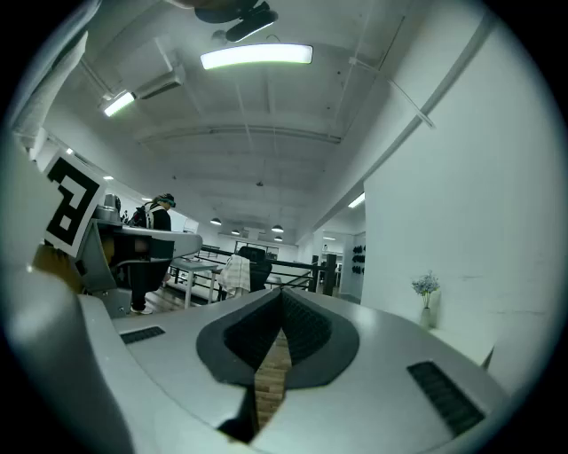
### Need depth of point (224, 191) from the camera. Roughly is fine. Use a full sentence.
Point (224, 191) sits 5.36 m from the camera.

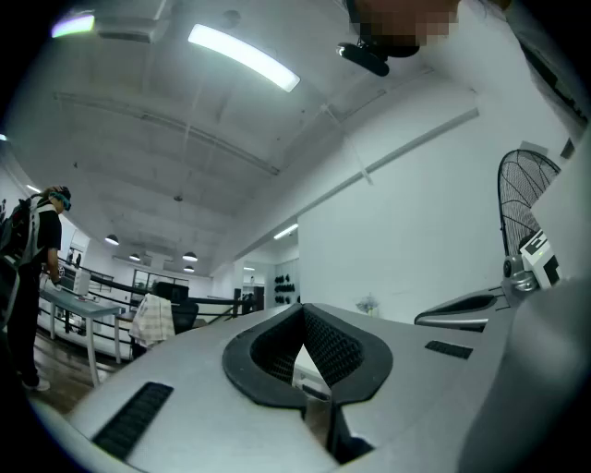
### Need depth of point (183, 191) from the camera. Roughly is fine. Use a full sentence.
Point (183, 191) sits 3.06 m from the camera.

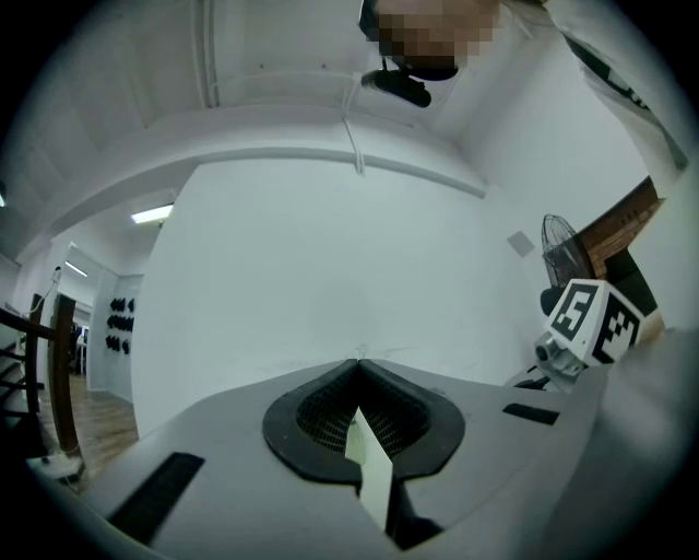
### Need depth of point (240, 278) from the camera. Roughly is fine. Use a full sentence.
Point (240, 278) sits 0.52 m from the camera.

